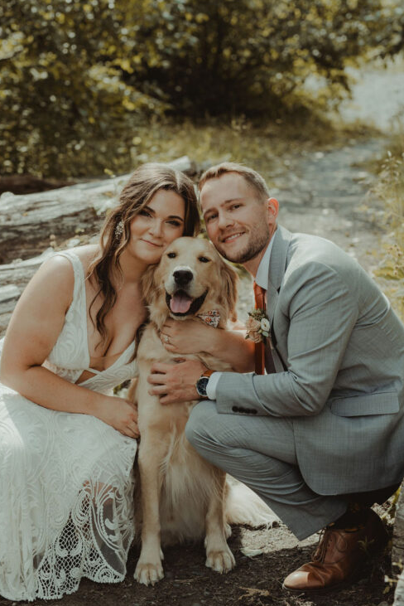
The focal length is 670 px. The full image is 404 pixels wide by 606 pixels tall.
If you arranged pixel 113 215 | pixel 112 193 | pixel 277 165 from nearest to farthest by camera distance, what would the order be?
pixel 113 215 → pixel 112 193 → pixel 277 165

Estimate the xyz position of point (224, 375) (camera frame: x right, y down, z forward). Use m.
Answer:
(0.09, 0.28, 2.55)

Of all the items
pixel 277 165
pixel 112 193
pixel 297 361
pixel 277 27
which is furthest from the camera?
pixel 277 27

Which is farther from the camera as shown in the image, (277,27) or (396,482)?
(277,27)

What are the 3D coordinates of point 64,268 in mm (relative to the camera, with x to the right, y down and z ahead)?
(-549, -139, 2651)

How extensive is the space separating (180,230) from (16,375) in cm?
89

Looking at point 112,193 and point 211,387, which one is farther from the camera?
point 112,193

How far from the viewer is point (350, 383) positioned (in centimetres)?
238

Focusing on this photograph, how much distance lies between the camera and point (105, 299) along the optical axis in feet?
9.08

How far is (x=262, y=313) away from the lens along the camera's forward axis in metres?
2.56

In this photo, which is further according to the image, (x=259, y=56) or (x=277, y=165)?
(x=259, y=56)

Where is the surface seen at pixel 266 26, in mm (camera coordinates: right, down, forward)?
(1062, -4578, 10997)

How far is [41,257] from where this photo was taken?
3.99 meters

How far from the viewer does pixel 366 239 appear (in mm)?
5804

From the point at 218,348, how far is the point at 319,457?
636 millimetres

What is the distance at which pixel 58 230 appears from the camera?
4386mm

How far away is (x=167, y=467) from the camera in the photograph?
2807 mm

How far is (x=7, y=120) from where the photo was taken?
23.6 feet

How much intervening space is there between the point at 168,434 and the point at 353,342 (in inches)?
35.0

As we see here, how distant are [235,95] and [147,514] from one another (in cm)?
977

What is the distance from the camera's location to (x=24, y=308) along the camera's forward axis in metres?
2.62

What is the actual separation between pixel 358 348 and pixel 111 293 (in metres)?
1.05

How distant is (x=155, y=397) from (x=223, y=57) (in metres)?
9.57
